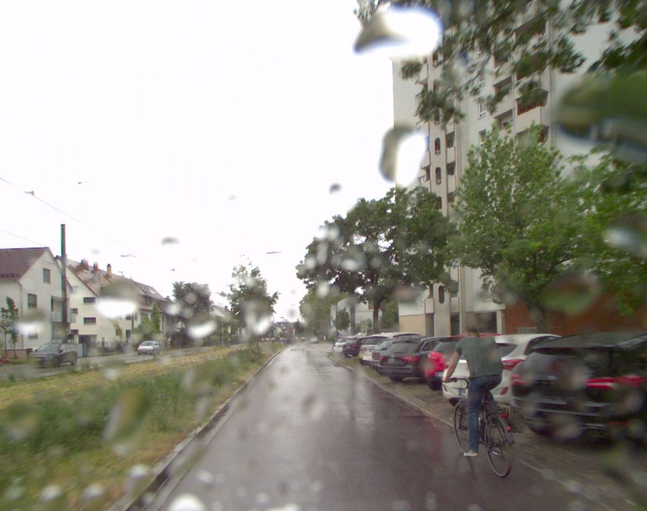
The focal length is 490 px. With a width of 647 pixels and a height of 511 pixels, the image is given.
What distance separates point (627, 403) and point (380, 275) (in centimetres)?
2410

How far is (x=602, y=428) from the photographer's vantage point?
19.4 ft

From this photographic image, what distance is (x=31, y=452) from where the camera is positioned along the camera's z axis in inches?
217

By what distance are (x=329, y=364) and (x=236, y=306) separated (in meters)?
6.55

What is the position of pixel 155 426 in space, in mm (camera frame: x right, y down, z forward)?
(-2604, 2588, 7074)

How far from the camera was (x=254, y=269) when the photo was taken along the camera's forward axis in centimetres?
2984

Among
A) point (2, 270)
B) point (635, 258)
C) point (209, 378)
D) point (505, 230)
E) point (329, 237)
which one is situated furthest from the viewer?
point (2, 270)

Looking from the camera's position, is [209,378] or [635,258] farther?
[635,258]

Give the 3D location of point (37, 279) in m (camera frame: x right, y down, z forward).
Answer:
(-27.98, 2.28, 46.04)

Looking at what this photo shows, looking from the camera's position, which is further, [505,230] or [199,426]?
[505,230]

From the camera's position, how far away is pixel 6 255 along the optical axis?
46750mm

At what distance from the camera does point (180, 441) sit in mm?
6443

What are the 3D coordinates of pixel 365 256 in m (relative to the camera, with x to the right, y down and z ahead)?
(2.19, 0.17, 27.72)

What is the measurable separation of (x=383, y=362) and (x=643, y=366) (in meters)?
9.39

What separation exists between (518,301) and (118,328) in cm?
4587

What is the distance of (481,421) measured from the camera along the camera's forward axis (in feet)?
18.2

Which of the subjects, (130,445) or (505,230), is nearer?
(130,445)

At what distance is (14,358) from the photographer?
34092 millimetres

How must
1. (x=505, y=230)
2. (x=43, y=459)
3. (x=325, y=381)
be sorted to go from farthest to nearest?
(x=505, y=230)
(x=325, y=381)
(x=43, y=459)

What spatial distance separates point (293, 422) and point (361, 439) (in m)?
1.77

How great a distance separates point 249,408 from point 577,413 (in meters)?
6.40

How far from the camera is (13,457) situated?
4858 millimetres

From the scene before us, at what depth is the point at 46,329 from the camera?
46507 millimetres
